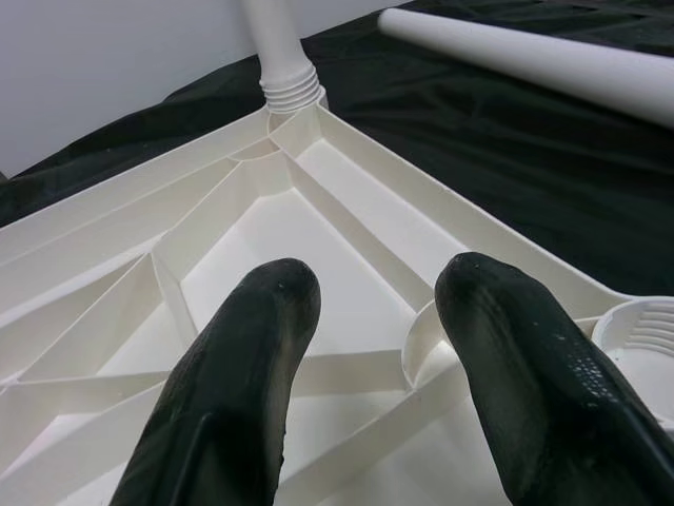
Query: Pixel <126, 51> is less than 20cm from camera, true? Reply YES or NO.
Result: NO
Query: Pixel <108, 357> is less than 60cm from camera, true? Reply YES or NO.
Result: YES
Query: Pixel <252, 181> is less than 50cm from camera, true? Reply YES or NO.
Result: YES
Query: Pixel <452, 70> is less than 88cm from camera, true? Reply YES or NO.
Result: YES
